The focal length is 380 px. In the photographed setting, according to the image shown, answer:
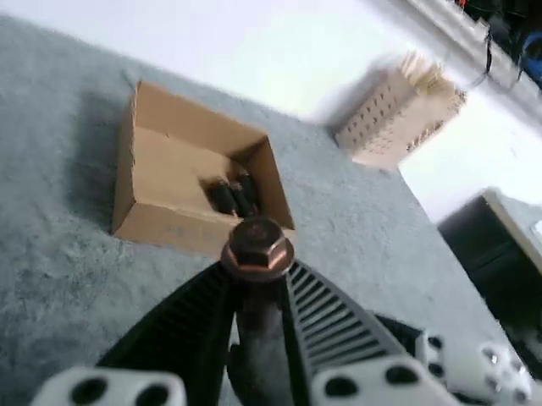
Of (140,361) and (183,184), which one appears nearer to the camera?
(140,361)

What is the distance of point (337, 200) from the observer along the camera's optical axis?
53.1 cm

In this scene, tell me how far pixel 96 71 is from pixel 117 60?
0.040 meters

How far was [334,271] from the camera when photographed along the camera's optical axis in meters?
0.427

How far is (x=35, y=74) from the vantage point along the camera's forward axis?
1.139 feet

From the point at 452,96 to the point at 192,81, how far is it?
1.312 ft

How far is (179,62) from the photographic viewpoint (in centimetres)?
48.4

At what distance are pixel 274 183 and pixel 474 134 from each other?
0.544m

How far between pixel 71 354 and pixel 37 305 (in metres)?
0.036

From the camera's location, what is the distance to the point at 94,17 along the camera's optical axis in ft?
1.364

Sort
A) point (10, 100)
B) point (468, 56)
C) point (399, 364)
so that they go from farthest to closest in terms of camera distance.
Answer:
point (468, 56), point (10, 100), point (399, 364)

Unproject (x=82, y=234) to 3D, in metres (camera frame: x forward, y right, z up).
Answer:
(0.277, -0.136, -0.023)

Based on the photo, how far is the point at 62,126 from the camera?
0.327m

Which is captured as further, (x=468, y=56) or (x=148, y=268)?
(x=468, y=56)

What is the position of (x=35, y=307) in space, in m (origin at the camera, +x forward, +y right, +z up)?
(0.231, -0.141, -0.064)

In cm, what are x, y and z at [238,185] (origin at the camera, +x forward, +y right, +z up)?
(40.7, -3.4, 1.8)

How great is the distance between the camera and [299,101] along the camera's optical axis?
0.588 meters

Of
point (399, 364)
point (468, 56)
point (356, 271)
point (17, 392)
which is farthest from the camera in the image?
point (468, 56)

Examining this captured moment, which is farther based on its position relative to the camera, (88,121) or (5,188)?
(88,121)

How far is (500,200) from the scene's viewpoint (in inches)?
41.63

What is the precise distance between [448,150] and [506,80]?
172mm

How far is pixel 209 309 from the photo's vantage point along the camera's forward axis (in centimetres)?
10.0

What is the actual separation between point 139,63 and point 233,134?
0.489 ft
